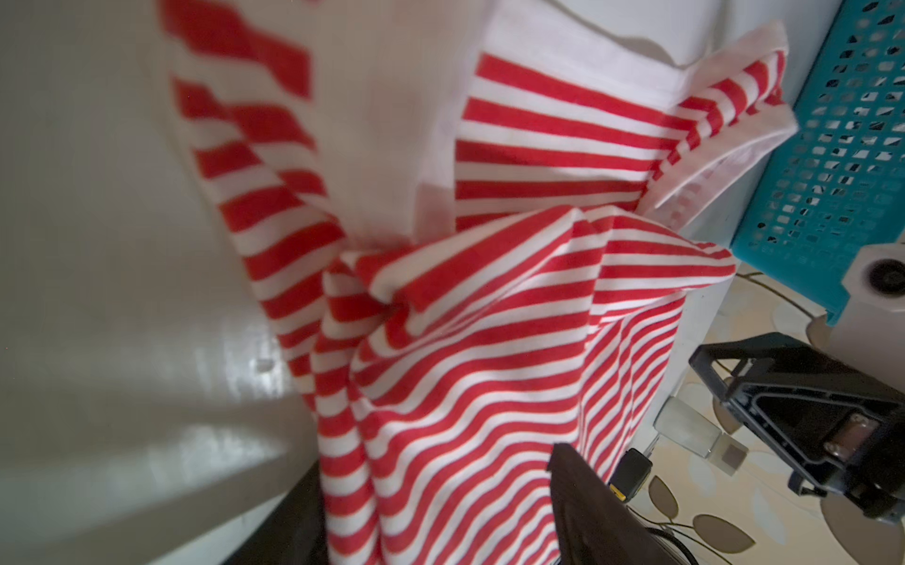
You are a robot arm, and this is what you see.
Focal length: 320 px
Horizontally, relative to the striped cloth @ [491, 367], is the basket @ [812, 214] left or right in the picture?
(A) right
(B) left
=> (A) right
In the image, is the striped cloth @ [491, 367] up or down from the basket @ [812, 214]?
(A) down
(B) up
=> (A) down
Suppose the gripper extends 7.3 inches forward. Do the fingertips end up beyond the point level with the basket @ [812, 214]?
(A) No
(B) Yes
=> (A) No
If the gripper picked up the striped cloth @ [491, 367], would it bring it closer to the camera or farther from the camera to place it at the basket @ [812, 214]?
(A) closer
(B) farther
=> (B) farther
